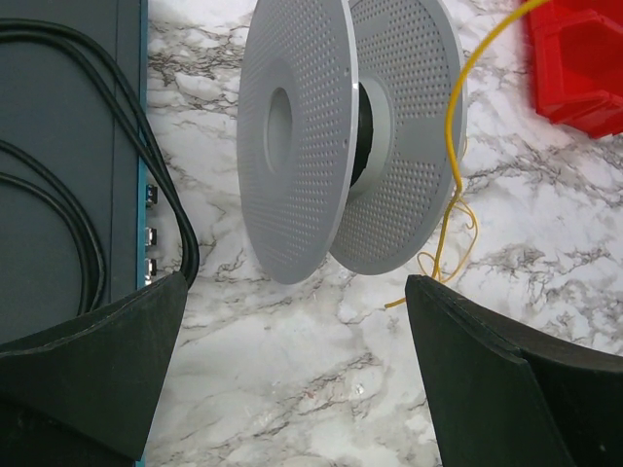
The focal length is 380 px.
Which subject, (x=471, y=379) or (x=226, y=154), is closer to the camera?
(x=471, y=379)

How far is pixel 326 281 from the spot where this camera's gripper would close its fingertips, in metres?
0.21

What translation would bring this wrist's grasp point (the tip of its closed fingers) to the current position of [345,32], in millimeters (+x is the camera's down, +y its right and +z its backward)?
(-106, 19, -11)

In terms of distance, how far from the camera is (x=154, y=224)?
30.2 cm

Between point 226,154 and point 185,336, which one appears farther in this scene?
point 226,154

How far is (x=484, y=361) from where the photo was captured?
0.280 feet

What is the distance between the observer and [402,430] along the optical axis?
35.6 centimetres

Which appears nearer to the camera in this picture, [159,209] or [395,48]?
[395,48]

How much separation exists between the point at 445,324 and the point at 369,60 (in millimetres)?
202

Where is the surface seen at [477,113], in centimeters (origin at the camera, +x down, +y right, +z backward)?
(-16.0, 20.9, -48.5)

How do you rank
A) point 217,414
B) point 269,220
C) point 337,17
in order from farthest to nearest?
point 217,414, point 269,220, point 337,17

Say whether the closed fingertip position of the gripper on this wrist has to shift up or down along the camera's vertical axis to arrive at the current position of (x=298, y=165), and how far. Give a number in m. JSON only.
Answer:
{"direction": "up", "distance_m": 0.059}

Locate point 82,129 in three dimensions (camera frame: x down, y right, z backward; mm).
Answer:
(-73, -156, -254)

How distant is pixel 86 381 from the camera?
82mm

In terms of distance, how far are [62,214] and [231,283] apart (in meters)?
0.13

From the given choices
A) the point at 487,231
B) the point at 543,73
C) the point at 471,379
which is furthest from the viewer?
the point at 543,73

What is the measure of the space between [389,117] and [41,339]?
0.21 meters

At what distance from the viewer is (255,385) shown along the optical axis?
0.31m

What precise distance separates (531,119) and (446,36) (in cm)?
41.9

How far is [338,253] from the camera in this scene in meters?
0.30

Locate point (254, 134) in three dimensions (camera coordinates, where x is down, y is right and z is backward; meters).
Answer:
(-0.077, -0.045, -0.285)

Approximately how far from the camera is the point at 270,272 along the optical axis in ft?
0.87

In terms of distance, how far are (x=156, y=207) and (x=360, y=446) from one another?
0.886 ft

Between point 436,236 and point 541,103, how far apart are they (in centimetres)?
26.9

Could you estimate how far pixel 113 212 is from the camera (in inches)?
9.90

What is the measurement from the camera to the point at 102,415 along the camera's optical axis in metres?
0.09

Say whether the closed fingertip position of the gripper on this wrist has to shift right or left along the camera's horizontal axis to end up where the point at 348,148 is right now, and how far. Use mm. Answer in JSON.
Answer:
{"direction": "right", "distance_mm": 21}
